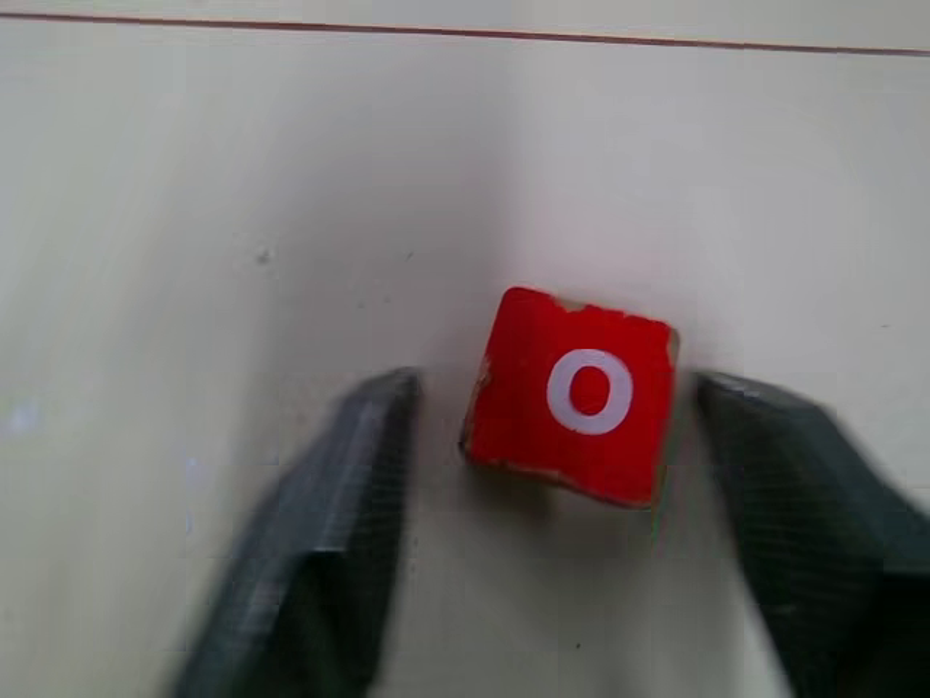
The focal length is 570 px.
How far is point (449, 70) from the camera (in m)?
0.133
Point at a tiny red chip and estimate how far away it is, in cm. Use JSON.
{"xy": [570, 407], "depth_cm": 9.3}
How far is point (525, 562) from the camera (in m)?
0.096
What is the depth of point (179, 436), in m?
0.105
